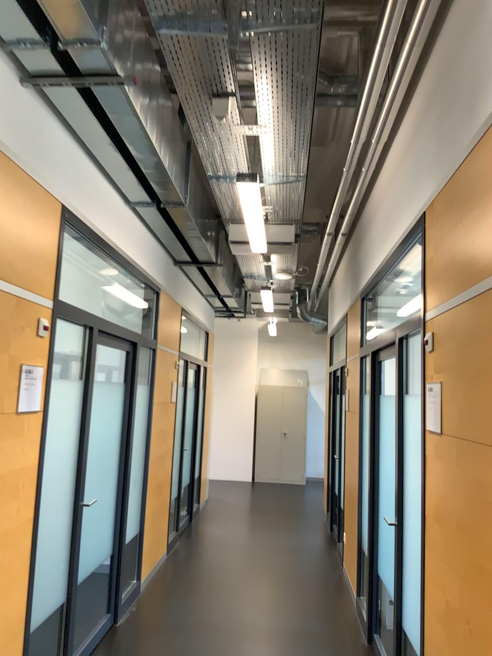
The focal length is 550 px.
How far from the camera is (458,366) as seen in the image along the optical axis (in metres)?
2.06

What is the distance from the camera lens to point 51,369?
2.79 metres

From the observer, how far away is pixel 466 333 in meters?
2.02

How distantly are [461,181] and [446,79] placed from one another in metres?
0.46

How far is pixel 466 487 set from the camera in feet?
6.24

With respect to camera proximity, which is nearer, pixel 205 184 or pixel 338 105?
pixel 338 105

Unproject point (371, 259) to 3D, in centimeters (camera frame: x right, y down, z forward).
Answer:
(97, -48, 420)

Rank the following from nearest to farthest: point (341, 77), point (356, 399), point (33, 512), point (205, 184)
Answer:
1. point (33, 512)
2. point (341, 77)
3. point (205, 184)
4. point (356, 399)

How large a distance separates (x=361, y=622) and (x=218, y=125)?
3.68m

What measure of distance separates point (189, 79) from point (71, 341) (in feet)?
4.97

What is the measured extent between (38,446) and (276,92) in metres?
2.06

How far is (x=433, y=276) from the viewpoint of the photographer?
2.28m

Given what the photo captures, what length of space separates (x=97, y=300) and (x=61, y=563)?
151 cm

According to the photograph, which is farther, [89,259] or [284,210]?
[284,210]

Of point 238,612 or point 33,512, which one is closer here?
point 33,512

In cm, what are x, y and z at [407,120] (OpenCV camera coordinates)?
(89, -110, 301)

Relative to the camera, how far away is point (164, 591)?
456 cm

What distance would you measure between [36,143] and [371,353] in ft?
8.86

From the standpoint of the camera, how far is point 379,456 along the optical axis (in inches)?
152

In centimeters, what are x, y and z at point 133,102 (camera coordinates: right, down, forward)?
(-51, -100, 251)

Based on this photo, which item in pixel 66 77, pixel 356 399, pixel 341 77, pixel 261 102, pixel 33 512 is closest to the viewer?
pixel 66 77

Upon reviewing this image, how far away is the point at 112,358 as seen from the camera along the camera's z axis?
3795 millimetres

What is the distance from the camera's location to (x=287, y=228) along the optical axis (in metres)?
4.77
